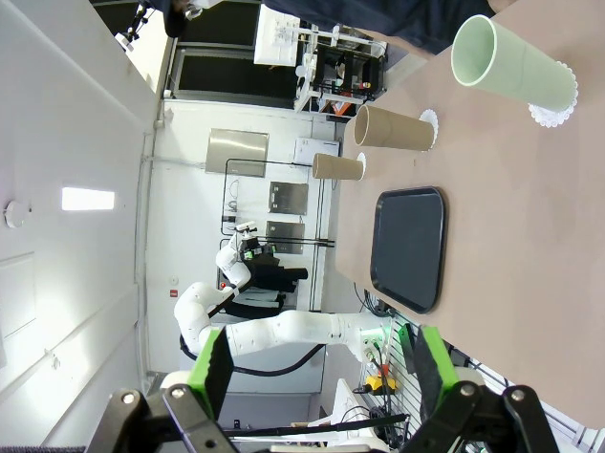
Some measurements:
* **the point at 27,237 observed depth (cm):** 178
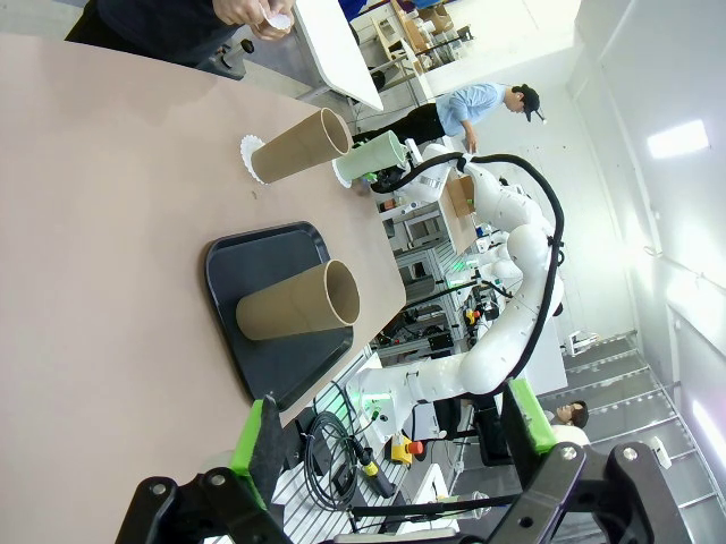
* **the point at 216,405 observed depth (cm):** 48
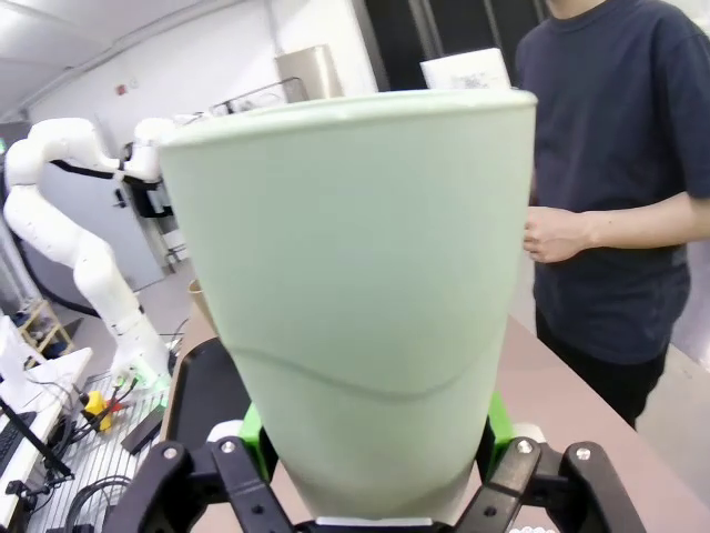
* **the point at 227,491 observed depth (cm):** 8
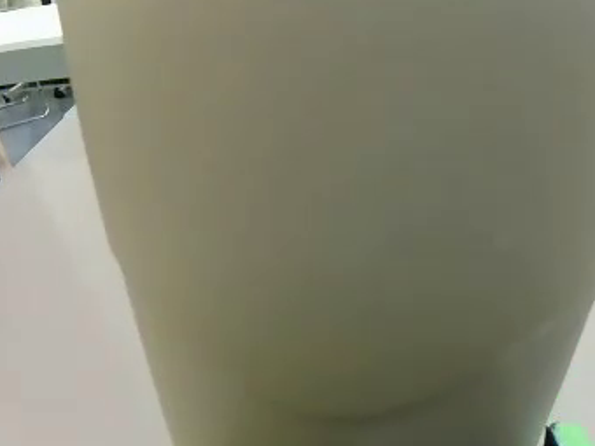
* **the point at 324,153 observed depth (cm):** 6
